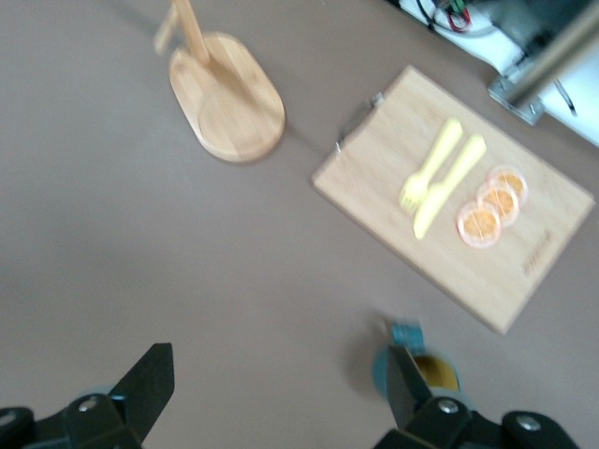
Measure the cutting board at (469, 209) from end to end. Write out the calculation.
Real size ≈ 33.0 cm
Edge pixels: (358, 128), (550, 268)
Size in pixels = √((550 - 358)² + (268 - 128)²) = 238 px
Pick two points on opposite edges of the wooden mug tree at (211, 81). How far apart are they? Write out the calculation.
Real size ≈ 13.0 cm
Edge pixels: (179, 100), (253, 57)
Size in pixels = √((253 - 179)² + (100 - 57)²) = 86 px
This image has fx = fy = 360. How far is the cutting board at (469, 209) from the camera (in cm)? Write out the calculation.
Depth = focal length · real size / size in pixels = 360 · 33.0 / 238 = 49.9 cm
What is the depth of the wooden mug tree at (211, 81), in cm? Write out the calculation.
Depth = focal length · real size / size in pixels = 360 · 13.0 / 86 = 54.4 cm
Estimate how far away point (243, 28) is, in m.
0.578
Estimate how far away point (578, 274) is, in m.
0.504
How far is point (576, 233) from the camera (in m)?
0.514
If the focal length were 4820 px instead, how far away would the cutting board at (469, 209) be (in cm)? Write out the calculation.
Depth = focal length · real size / size in pixels = 4820 · 33.0 / 238 = 668.3 cm
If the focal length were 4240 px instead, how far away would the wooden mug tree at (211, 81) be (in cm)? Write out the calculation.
Depth = focal length · real size / size in pixels = 4240 · 13.0 / 86 = 640.9 cm
